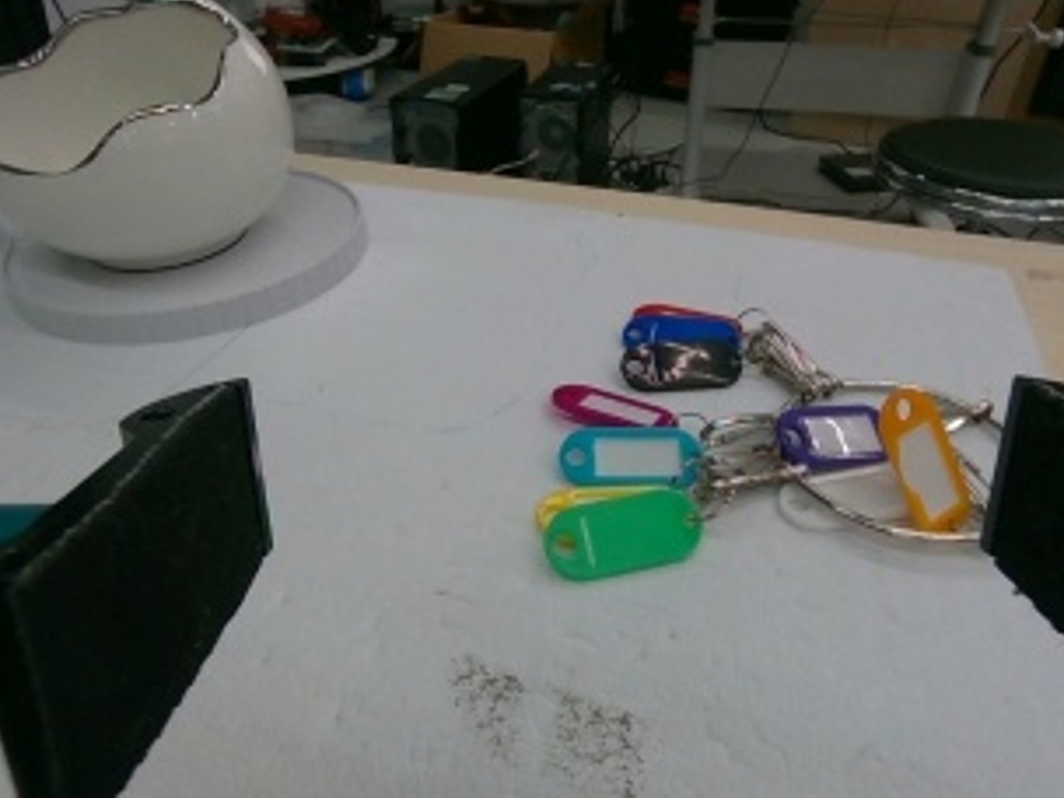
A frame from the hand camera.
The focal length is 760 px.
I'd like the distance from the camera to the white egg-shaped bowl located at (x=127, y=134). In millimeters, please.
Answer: roughly 284 mm
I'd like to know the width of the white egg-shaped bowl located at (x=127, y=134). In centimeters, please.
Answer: roughly 13 cm
